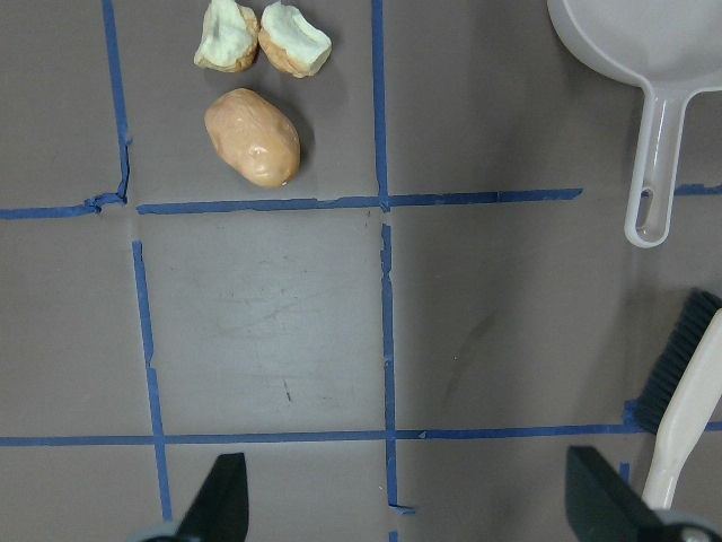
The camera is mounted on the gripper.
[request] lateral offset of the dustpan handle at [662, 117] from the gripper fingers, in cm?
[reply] Right 22.0 cm.
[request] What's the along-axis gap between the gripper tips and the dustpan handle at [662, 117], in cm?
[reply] 27.0 cm.
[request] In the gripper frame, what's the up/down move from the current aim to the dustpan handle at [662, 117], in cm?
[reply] Up 15.0 cm.
